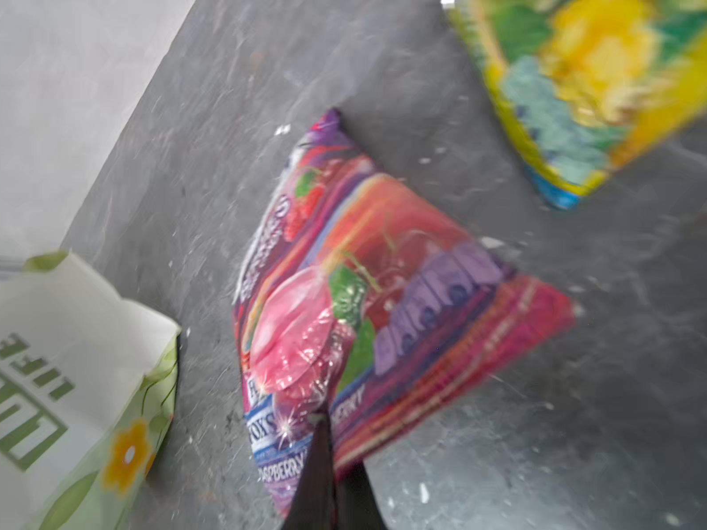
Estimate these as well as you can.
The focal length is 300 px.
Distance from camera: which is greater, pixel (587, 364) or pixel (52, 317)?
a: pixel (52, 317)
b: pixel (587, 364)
a: pixel (52, 317)
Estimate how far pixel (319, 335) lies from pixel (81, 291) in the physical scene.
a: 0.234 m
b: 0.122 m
a: 0.234 m
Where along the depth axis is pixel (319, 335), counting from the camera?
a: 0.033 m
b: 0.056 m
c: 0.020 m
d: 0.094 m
d: 0.094 m
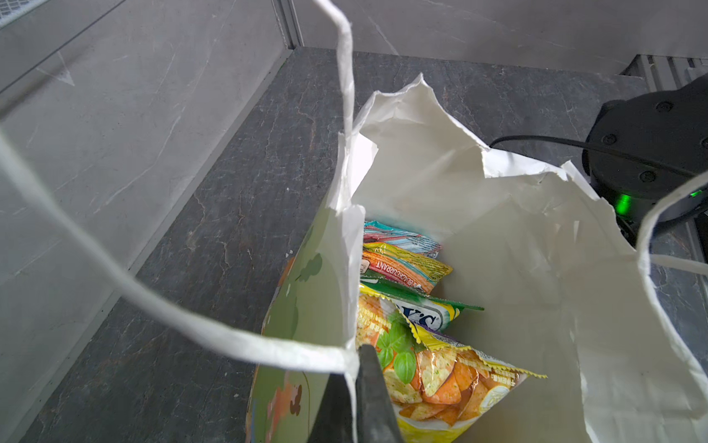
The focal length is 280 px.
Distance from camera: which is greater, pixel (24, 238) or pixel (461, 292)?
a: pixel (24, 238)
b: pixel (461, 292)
a: pixel (24, 238)
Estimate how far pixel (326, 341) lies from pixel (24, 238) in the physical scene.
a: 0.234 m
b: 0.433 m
b: 0.433 m
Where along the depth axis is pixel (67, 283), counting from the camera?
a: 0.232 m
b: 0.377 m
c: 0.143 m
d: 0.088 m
b: 0.377 m
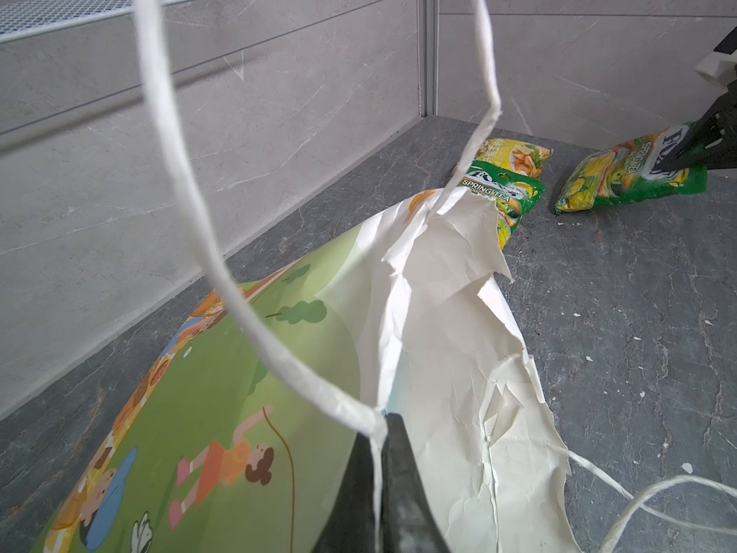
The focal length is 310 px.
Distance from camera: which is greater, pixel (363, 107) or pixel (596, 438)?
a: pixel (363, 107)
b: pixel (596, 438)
a: pixel (363, 107)
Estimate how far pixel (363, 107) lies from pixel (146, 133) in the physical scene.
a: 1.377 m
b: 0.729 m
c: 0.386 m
c: 0.386 m
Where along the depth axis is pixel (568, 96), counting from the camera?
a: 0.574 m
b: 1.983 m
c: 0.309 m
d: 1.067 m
a: 0.574 m
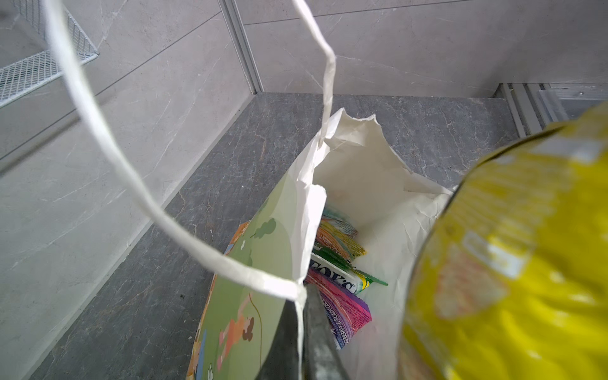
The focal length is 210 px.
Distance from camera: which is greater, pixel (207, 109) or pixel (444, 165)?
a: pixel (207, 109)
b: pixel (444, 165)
a: pixel (207, 109)
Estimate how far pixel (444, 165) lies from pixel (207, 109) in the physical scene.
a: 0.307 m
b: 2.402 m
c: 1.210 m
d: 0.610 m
d: 0.610 m
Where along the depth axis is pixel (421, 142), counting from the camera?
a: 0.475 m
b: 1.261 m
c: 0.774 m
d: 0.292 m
a: 0.475 m
